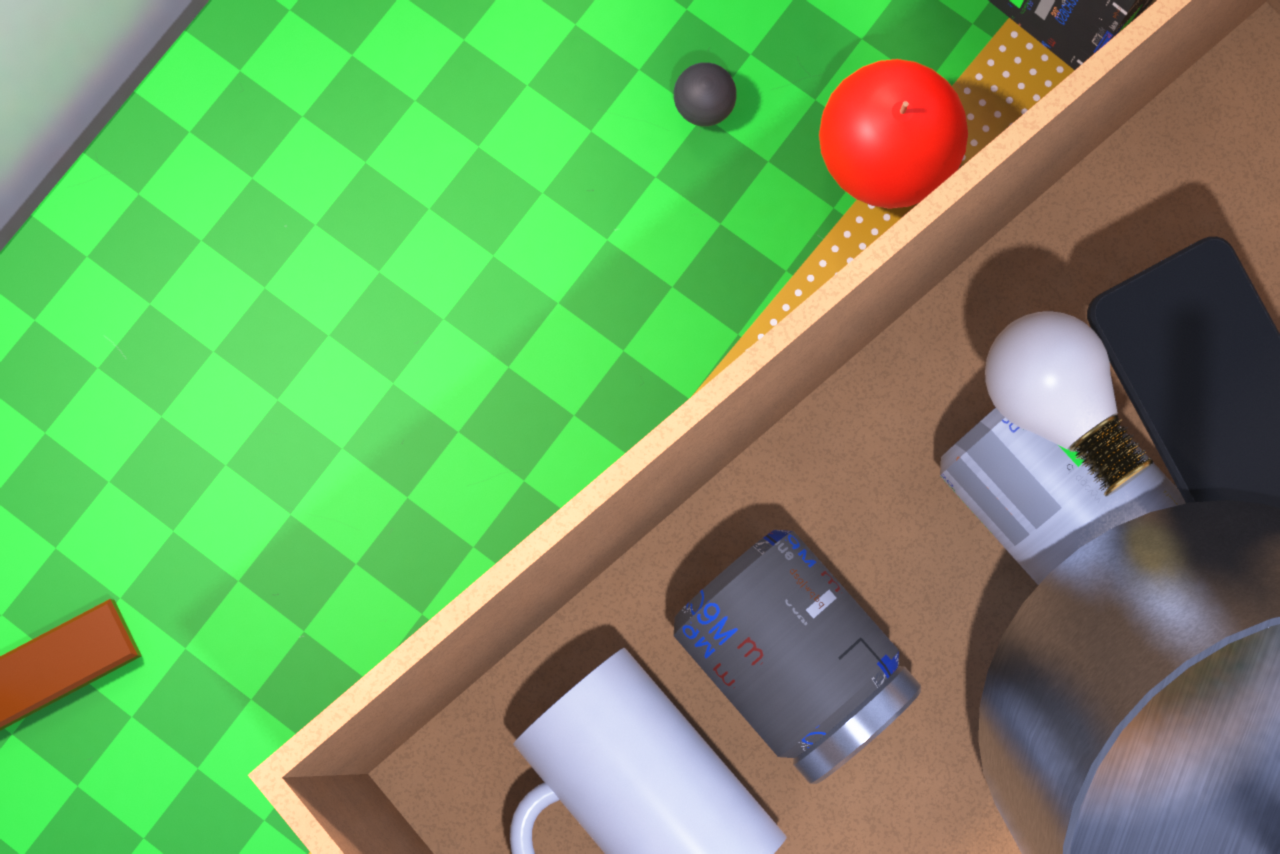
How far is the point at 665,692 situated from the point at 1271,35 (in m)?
0.446

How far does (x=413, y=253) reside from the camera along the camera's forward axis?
93.0 cm

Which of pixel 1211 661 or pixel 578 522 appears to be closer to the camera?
pixel 578 522

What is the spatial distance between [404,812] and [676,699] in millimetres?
137

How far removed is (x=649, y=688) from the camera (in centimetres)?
84.2

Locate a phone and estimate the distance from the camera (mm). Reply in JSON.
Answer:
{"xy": [1200, 370], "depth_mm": 827}

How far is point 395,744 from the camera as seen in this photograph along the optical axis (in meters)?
0.863

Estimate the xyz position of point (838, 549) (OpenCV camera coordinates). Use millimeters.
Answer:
(95, 58, 901)

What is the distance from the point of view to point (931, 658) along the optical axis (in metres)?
0.892

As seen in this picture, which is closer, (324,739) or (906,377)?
(324,739)

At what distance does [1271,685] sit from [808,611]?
0.207m

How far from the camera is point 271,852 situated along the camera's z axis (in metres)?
0.880

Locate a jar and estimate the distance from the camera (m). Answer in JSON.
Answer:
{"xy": [796, 655], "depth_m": 0.821}

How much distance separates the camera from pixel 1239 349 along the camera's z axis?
0.829 metres

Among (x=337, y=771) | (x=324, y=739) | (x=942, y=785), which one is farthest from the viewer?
(x=942, y=785)

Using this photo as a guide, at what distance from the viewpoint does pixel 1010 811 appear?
31.06 inches

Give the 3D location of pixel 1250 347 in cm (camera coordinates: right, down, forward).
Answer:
(26.8, -3.5, 82.9)

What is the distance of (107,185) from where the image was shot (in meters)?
0.936

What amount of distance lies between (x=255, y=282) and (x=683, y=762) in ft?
1.041
